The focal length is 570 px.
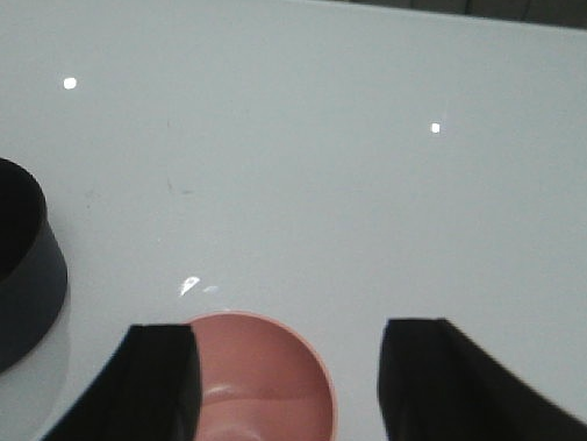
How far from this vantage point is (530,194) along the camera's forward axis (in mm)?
542

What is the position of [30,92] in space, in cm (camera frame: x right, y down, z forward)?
(-29.9, -14.5, 64.3)

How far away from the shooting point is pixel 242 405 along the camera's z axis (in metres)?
0.384

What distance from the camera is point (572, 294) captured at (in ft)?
1.531

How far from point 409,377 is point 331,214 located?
1.370 ft

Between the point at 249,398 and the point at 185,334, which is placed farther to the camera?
the point at 249,398

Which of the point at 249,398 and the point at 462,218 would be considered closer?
the point at 249,398

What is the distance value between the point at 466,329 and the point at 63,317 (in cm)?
31.1

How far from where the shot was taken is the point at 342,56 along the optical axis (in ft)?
2.292

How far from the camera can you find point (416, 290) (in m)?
0.467

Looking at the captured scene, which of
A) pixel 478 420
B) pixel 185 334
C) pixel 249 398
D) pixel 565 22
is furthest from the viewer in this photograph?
pixel 565 22

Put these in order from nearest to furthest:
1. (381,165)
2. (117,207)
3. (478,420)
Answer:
1. (478,420)
2. (117,207)
3. (381,165)

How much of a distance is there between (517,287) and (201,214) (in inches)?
10.83

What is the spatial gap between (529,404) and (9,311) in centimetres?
36.9

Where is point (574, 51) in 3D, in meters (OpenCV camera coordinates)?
(0.340, -0.204, 0.705)

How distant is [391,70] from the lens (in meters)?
0.679

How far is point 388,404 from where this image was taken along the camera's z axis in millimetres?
112

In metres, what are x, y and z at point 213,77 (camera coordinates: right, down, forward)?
(-0.094, -0.168, 0.667)

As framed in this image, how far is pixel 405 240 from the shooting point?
0.503 meters

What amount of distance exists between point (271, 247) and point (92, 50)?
38.9cm

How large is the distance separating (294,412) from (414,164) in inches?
11.49

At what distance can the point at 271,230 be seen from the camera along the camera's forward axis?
50.8cm

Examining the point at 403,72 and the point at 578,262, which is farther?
the point at 403,72
